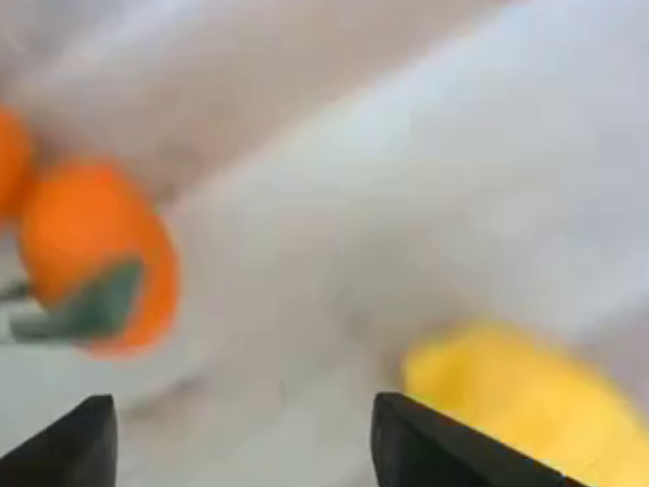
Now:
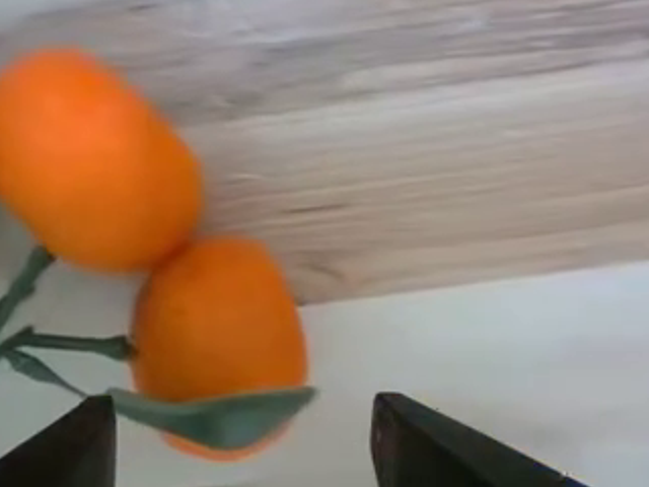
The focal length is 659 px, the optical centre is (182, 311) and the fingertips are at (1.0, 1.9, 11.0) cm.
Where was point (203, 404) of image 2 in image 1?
[80, 298]
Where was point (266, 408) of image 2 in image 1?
[125, 274]
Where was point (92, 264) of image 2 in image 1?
out of view
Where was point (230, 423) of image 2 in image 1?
[110, 302]
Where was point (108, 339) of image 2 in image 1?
[11, 292]
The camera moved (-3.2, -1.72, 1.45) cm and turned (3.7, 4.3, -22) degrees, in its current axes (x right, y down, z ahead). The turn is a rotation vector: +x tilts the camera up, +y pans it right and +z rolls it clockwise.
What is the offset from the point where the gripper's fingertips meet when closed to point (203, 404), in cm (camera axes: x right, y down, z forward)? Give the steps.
Same point in image 1: (80, 298)
Lens distortion: small
With the camera's turn undone = (80, 298) rotated by (-3.7, -4.3, 22) degrees = (34, 292)
Shift in x = 34 - 203 = -169 px
Pixels from centre = 34 - 182 = -148 px
Depth = (focal length * move right - pixels from centre * move ahead) / shift = (659 * (-3.2) - (-148) * 1.45) / (-169) = (-2108.8 - (-214.6)) / (-169) = -1894.2 / (-169) = 11.2 cm
Right of the camera = (x - centre x) * depth / focal length = (203 - 182) * 11.2 / 659 = 0.4 cm
Down from the camera = (y - centre y) * depth / focal length = (404 - 311) * 11.2 / 659 = 1.6 cm
Offset = (right, down, depth) - fingertips = (0.4, 1.6, 11.2) - (1.0, 1.9, 11.0) = (-0.6, -0.3, 0.2) cm
Is that point where the fingertips would close? yes
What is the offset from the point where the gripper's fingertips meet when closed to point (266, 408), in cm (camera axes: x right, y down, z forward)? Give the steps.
Same point in image 1: (125, 274)
Lens distortion: small
With the camera's turn undone = (125, 274) rotated by (-3.7, -4.3, 22) degrees = (86, 287)
Shift in x = 86 - 266 = -180 px
Pixels from centre = 86 - 182 = -96 px
Depth = (focal length * move right - pixels from centre * move ahead) / shift = (659 * (-3.2) - (-96) * 1.45) / (-180) = (-2108.8 - (-139.2)) / (-180) = -1969.6 / (-180) = 10.9 cm
Right of the camera = (x - centre x) * depth / focal length = (266 - 182) * 10.9 / 659 = 1.4 cm
Down from the camera = (y - centre y) * depth / focal length = (408 - 311) * 10.9 / 659 = 1.6 cm
Offset = (right, down, depth) - fingertips = (1.4, 1.6, 10.9) - (1.0, 1.9, 11.0) = (0.4, -0.3, -0.1) cm
Is that point where the fingertips would close? yes
